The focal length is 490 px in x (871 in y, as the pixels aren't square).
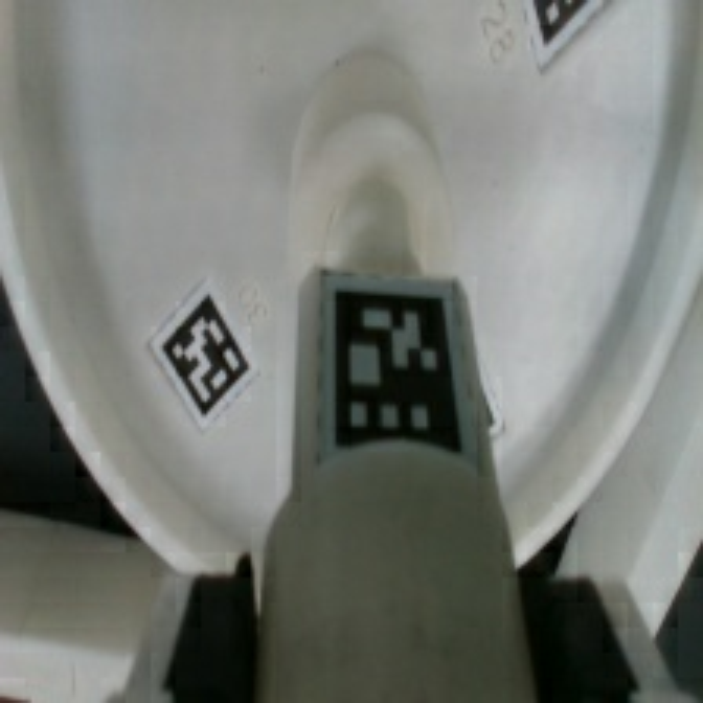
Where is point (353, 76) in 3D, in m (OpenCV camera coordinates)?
(-0.001, -0.039, 0.129)

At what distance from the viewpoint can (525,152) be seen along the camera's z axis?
146mm

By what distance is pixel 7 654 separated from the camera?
167 millimetres

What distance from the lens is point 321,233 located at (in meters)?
0.109

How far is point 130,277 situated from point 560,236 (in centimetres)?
13.3

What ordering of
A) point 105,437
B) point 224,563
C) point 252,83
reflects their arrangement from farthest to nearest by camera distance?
point 224,563, point 105,437, point 252,83

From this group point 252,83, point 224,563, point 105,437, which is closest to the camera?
point 252,83

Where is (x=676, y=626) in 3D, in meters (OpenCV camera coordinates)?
(0.146, 0.072, 0.227)

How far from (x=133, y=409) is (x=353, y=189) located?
0.099 m

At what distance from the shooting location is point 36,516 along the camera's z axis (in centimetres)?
18.3

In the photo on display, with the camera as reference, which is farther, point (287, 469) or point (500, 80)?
point (287, 469)

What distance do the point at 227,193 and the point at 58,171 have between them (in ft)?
0.152

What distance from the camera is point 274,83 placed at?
0.135 m

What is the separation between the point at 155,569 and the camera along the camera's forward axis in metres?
0.185

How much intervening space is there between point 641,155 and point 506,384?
57 mm

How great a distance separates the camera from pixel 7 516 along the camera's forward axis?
0.591 ft

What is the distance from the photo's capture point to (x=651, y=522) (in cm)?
16.6

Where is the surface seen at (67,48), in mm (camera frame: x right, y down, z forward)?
(-75, -43, 129)

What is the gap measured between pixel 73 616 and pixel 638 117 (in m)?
0.202

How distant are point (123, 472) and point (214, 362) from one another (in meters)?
0.036

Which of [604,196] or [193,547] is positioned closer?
[604,196]

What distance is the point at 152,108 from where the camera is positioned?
13.5 cm

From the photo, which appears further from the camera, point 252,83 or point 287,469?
point 287,469
